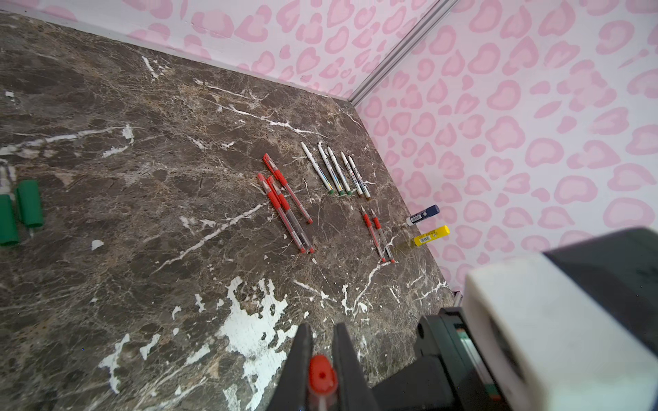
Prompt: What's the straight distance from the point at [409, 292] over to the point at [429, 64], in centimeters? No need to be exact.
Response: approximately 63 centimeters

Prompt: From the camera's point of view, is the point at [153, 313] more than 50 centimeters away?
Response: no

Prompt: farther from camera: the point at [377, 90] or the point at [429, 64]?
Response: the point at [377, 90]

Prompt: Out of the point at [409, 292] and the point at [101, 224], which one is the farther away?
Response: the point at [409, 292]

Prompt: Please tell me the depth of the point at [239, 352] as seen from the camera. Answer in centimeters. No need to be exact.
Response: approximately 28 centimeters

Prompt: The point at [101, 224] from the point at [153, 313], distance, in centimeters? No need to be exact.
Response: approximately 10 centimeters

